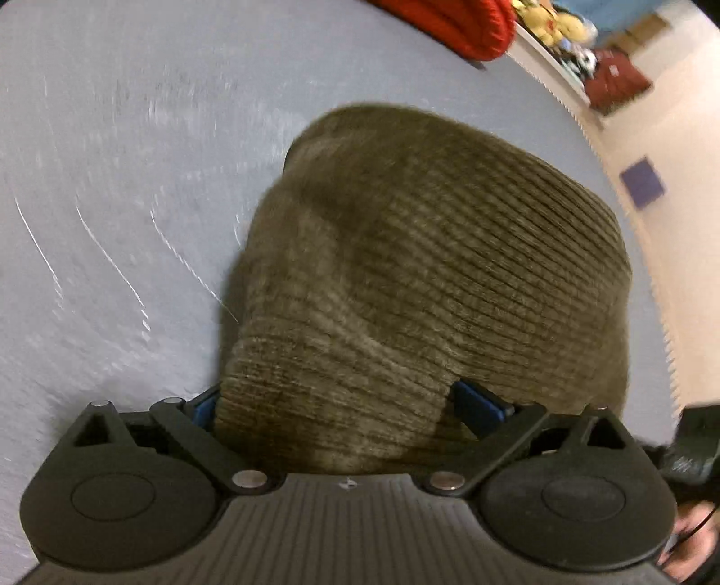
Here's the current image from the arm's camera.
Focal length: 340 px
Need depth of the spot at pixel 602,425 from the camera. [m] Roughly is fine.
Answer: 0.07
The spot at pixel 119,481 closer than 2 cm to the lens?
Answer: no
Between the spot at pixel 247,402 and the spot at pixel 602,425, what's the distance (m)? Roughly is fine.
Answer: 0.11
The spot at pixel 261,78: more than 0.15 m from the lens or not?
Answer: yes
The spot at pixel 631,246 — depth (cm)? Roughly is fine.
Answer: 72
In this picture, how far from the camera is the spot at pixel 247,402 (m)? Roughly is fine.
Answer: 0.11
